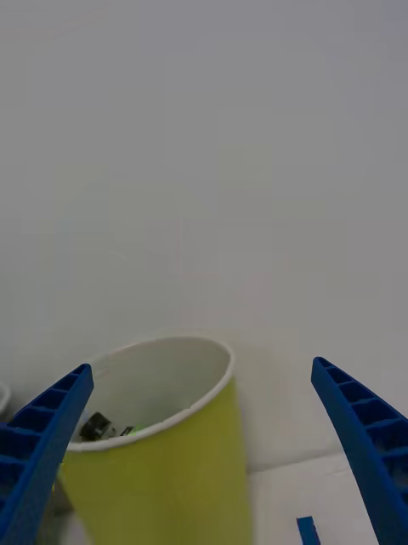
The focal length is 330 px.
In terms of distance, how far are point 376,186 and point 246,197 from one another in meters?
0.16

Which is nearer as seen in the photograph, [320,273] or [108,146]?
[108,146]

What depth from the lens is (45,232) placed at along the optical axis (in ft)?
1.32

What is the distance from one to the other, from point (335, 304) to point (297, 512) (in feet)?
0.86

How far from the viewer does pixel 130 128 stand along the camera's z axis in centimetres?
38.4

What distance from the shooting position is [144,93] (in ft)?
1.24

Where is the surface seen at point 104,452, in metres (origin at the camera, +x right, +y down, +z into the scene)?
(-0.072, 0.133, 0.245)

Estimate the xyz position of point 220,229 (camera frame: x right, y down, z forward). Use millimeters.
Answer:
(22, -53, 409)

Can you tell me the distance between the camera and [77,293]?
16.48 inches

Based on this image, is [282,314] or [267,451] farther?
[267,451]

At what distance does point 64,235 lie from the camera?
40.4cm

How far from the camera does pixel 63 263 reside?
410mm

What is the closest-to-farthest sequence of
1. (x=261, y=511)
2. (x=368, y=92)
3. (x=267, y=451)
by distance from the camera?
(x=368, y=92) → (x=261, y=511) → (x=267, y=451)

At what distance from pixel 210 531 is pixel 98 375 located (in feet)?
0.68

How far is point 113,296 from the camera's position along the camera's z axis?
0.42 metres

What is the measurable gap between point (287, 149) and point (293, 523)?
0.45 metres

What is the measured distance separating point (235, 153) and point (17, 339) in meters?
0.36

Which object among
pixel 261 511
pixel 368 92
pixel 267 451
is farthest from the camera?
pixel 267 451

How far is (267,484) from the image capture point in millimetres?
456

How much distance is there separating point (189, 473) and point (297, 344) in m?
0.23

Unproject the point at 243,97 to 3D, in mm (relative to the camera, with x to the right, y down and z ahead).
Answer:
(47, -202, 380)

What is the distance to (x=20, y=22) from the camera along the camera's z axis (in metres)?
0.36
